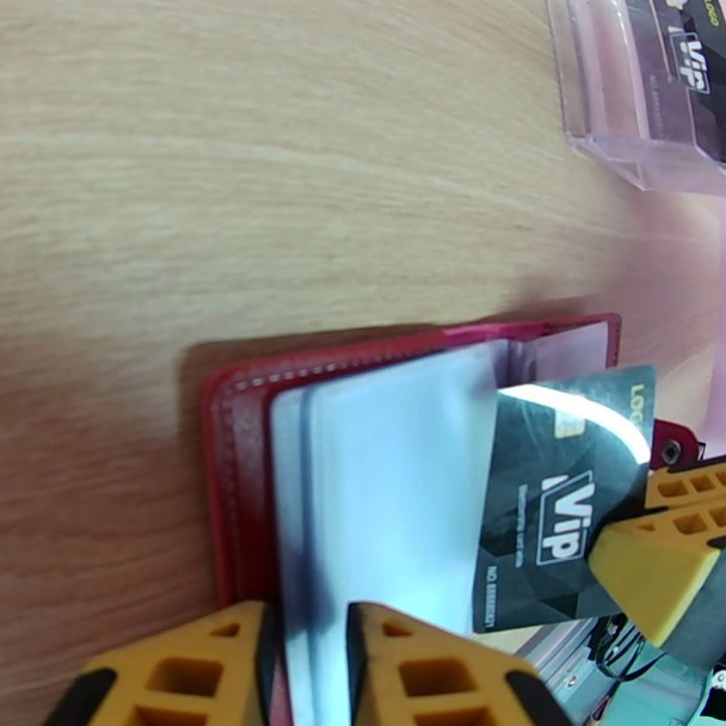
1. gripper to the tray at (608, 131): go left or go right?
From what I can see, right.
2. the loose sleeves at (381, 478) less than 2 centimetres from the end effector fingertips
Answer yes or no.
no
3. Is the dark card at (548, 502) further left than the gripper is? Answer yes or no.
no
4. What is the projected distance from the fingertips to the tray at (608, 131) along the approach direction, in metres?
Roughly 0.119 metres.
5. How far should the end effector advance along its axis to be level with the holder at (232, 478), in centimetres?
Estimated 0.8 centimetres.
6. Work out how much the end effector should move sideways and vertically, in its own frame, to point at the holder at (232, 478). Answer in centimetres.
Aligning the claw with the holder at (232, 478) in the tool frame takes 1.4 centimetres to the left and 3.0 centimetres up.
